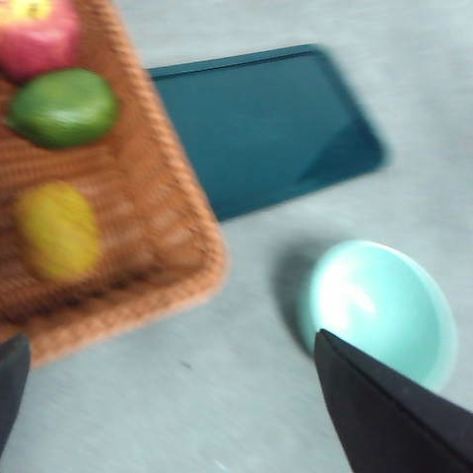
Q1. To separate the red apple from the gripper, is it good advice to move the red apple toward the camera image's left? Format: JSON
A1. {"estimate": "yes"}

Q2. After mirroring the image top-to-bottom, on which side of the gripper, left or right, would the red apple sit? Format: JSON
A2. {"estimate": "left"}

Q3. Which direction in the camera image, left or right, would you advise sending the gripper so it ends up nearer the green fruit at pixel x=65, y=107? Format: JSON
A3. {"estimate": "left"}

